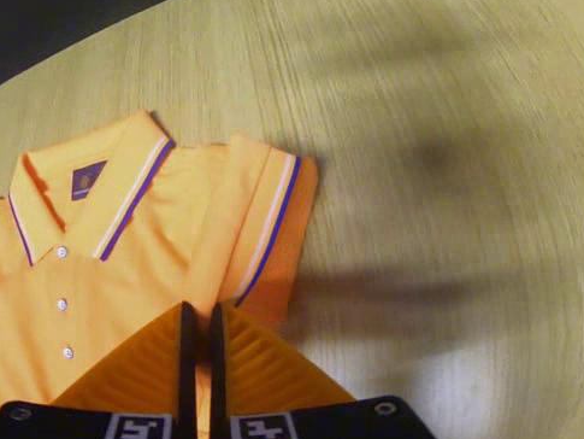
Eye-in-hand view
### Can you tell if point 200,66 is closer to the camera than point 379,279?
No

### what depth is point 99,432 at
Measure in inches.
2.6 inches

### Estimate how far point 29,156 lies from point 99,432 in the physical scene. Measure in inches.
12.3 inches

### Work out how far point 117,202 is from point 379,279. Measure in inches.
7.0 inches

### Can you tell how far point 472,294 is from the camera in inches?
7.2 inches

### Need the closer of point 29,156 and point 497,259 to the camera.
Point 497,259

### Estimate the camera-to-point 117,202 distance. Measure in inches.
9.6 inches

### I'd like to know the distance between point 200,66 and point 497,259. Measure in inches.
9.7 inches

